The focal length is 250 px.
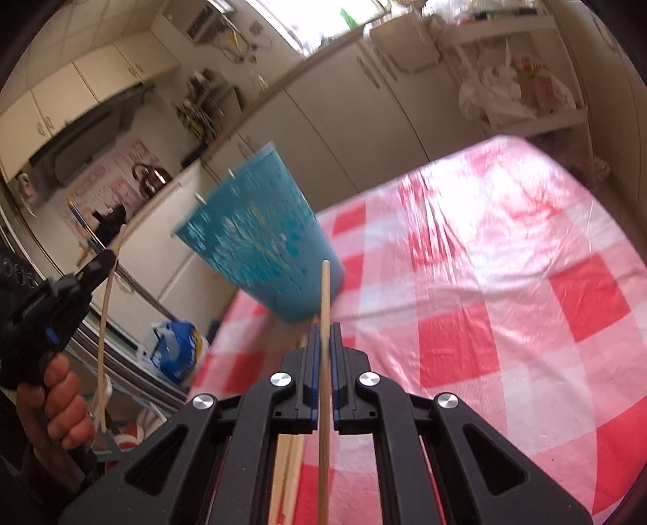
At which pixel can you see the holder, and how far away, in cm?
(259,238), 19.9 cm

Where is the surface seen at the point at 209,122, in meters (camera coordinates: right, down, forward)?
(-0.846, -1.087, 1.440)

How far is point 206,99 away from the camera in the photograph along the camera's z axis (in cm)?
132.7

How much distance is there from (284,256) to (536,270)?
209 millimetres

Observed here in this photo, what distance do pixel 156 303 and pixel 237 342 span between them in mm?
724

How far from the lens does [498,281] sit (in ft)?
0.506

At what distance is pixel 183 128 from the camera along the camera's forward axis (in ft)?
5.036

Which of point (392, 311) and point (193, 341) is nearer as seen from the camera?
point (392, 311)

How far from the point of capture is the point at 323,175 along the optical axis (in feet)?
3.654

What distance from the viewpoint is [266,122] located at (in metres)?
0.971

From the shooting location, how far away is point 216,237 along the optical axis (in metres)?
0.188

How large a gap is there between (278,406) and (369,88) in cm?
97.0

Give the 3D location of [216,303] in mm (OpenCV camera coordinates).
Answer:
(-607, 187, 1296)

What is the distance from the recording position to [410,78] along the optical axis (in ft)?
2.049

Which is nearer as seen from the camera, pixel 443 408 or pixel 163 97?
pixel 443 408

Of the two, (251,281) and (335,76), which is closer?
(251,281)

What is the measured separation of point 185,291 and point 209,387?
3.501 feet

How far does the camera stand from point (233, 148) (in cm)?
114.3
